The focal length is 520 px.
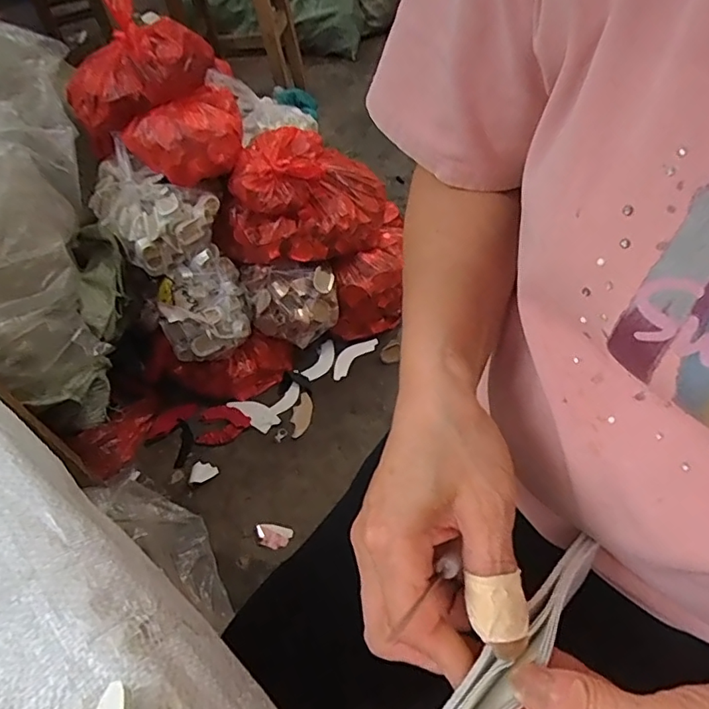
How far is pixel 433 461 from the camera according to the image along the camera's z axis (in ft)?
0.685

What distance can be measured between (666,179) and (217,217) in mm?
966

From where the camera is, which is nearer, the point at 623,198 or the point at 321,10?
the point at 623,198

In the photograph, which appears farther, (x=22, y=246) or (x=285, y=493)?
(x=285, y=493)

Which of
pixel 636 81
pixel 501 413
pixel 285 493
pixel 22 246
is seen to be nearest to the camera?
pixel 636 81

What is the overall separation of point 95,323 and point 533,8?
90.8 cm

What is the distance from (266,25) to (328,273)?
3.647 feet

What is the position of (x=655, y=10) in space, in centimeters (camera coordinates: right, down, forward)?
(9.4, -10.7, 16.3)

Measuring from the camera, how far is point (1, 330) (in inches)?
31.18

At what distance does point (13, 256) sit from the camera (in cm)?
79.2

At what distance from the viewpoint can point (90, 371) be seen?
0.892 meters

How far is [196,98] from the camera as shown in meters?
0.991

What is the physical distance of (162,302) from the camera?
100.2 cm

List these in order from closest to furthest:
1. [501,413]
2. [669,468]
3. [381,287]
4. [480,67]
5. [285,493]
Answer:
1. [669,468]
2. [480,67]
3. [501,413]
4. [285,493]
5. [381,287]

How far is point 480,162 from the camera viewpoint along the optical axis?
0.284 m

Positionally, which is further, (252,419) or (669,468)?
(252,419)

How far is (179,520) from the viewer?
88.4 centimetres

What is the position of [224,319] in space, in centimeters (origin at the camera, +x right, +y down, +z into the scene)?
(-26.0, -7.1, 104.4)

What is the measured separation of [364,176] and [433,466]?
104.8 cm

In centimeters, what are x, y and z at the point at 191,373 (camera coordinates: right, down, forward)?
(-35.0, 4.1, 112.6)

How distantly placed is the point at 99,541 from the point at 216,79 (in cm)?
101.2

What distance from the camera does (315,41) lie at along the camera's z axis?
2261 millimetres

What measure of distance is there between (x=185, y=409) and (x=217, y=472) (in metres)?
0.174
